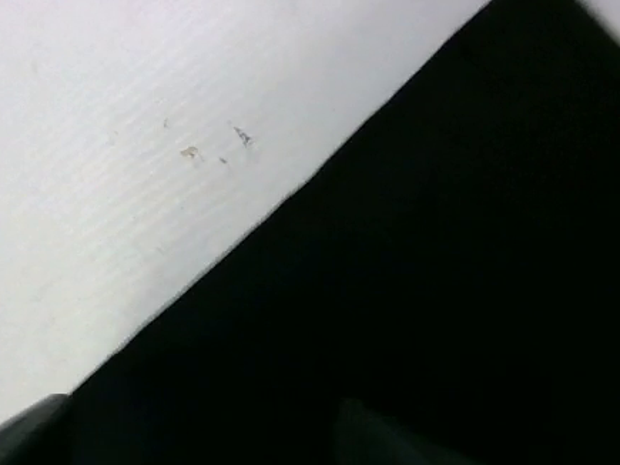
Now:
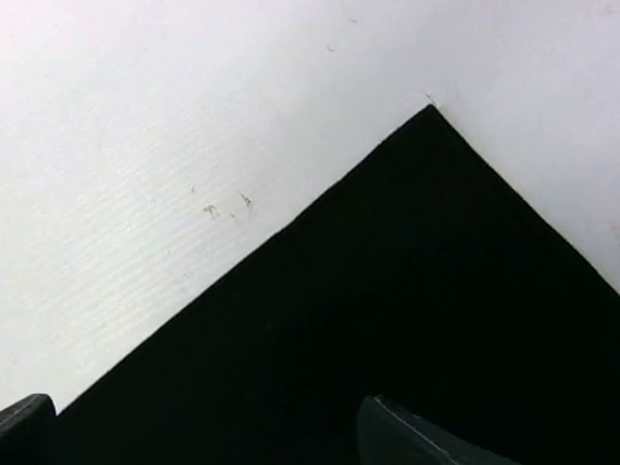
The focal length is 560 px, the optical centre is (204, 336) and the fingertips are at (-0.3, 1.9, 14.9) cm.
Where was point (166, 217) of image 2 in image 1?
[130, 166]
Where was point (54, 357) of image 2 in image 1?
out of view
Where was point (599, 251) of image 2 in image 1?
out of view
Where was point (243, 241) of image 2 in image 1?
[238, 199]
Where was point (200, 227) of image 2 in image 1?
[177, 180]
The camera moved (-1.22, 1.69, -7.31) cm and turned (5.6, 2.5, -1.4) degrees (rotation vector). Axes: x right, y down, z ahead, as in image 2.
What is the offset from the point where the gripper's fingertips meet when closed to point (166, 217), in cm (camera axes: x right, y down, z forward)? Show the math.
Match in image 1: (130, 166)
Lens distortion: small
Without the rotation = (130, 166) rotated by (-5.6, -2.5, 1.4) degrees = (111, 221)
Disparity in x = 111 - 166 = -55 px
Pixels from centre = 111 - 204 = -93 px
Depth = (focal length × move right - pixels from centre × move ahead) / disparity = (560 × (-1.22) - (-93) × (-7.31)) / (-55) = (-683.2 - 679.83) / (-55) = -1363.03 / (-55) = 24.8 cm
Right of the camera = (x - centre x) × depth / focal length = (166 - 204) × 24.8 / 560 = -1.7 cm
Down from the camera = (y - centre y) × depth / focal length = (217 - 336) × 24.8 / 560 = -5.3 cm
From the fingertips = (right, down, depth) - fingertips = (-1.7, -5.3, 24.8) - (-0.3, 1.9, 14.9) = (-1.4, -7.2, 9.9) cm
Would closing now pinch that exact spot? no
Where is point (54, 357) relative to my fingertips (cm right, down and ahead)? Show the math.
Match in image 1: out of view, so can't triangulate
Depth by eye ≈ 26.6 cm
Right of the camera = (x - centre x) × depth / focal length = (54 - 204) × 26.6 / 560 = -7.1 cm
Down from the camera = (y - centre y) × depth / focal length = (357 - 336) × 26.6 / 560 = 1.0 cm
From the fingertips = (right, down, depth) - fingertips = (-7.1, 1.0, 26.6) - (-0.3, 1.9, 14.9) = (-6.8, -0.9, 11.7) cm
Would closing now pinch that exact spot? no
